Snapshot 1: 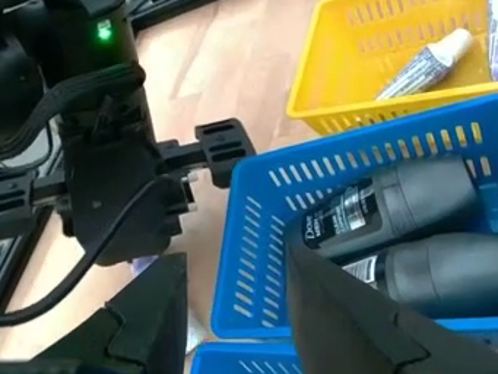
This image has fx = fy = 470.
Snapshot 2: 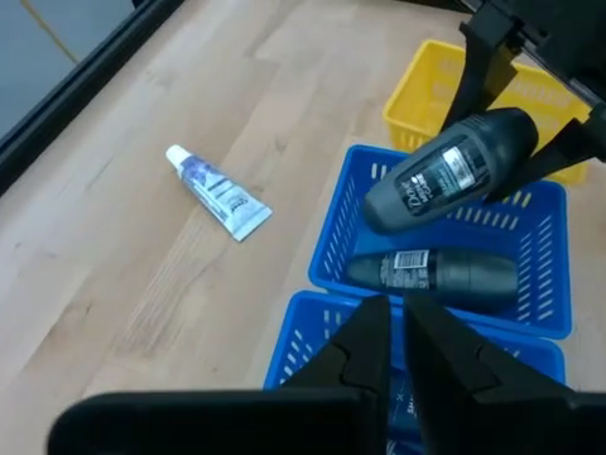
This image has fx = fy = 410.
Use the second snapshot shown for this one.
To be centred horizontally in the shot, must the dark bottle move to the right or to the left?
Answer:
Left.
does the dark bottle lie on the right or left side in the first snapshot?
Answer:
Right.
